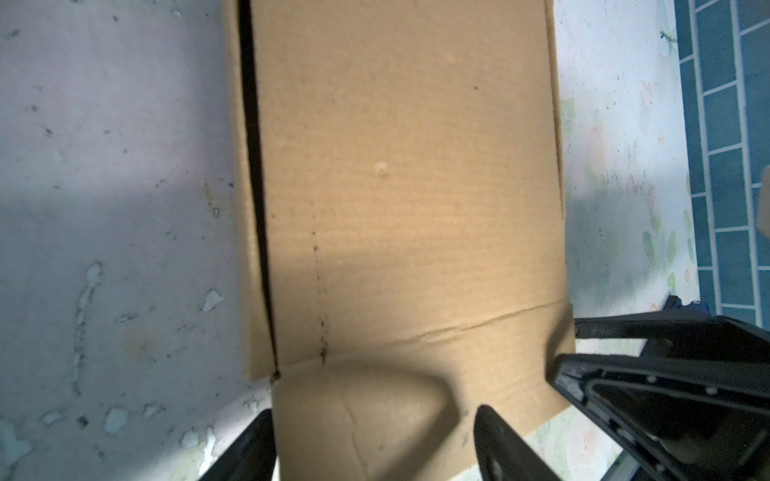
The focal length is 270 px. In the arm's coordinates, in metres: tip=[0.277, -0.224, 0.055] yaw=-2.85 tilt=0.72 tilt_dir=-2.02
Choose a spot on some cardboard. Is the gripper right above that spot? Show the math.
Cardboard: pixel (407, 311)
Where the gripper would land: (372, 419)
Gap right in the picture: about 0.007 m
Gap up in the picture: about 0.035 m
Picture right, in the arm's axes = (cos(yaw), sin(yaw)) = (cos(-2.85), sin(-2.85)) = (-0.958, -0.287)
Picture up, in the arm's axes = (-sin(yaw), cos(yaw)) = (0.287, -0.958)
Move = gap right * picture right + gap up * picture up = 0.007 * (-0.958, -0.287) + 0.035 * (0.287, -0.958) = (0.003, -0.036) m
Goal = tip + move = (0.277, -0.224) + (0.003, -0.036) = (0.280, -0.260) m
Distance to move = sqrt(0.003^2 + (-0.036)^2) = 0.036 m
Lined up (within 0.02 m)? 0.036 >= 0.02, so no
